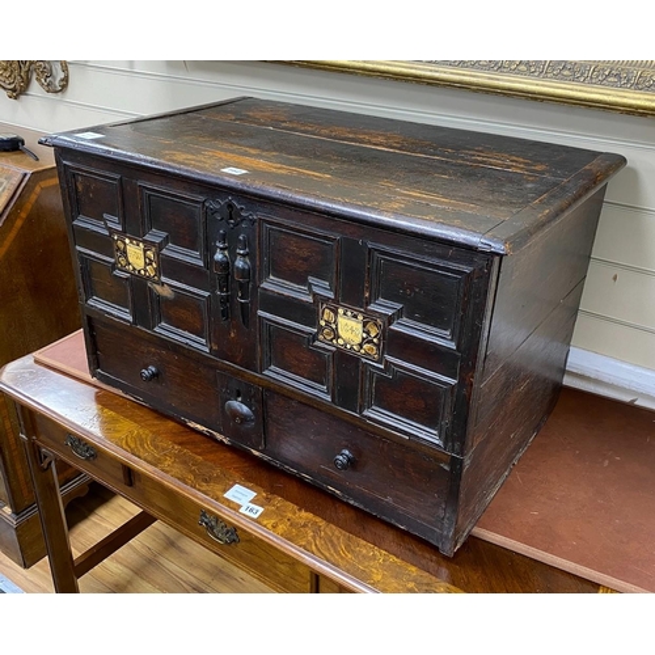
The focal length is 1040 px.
Who is nearer to the camera, the table leg seen at (49, 508) or the small drawer seen at (359, 463)?
Answer:
The small drawer.
Depth ordering question: the oak mule chest seen at (337, 291) in front of pixel (625, 121) relative to the camera? True or false?
Answer:
True.
I'm wondering how far the oak mule chest seen at (337, 291) is from the chest lid seen at (363, 165).
Answer:
0.19m.
How far from the small drawer seen at (359, 463) is the engraved bone plaque seen at (350, 330)?
Answer:
0.20m.
For this image, determine the depth of the chest lid seen at (363, 165).
Answer:
1.36m.
Find the depth of the engraved bone plaque seen at (350, 330).
Answer:
1.28m.
From the camera's viewpoint, is pixel (356, 309) closer in than pixel (546, 440)? True or false?
Answer:
True.
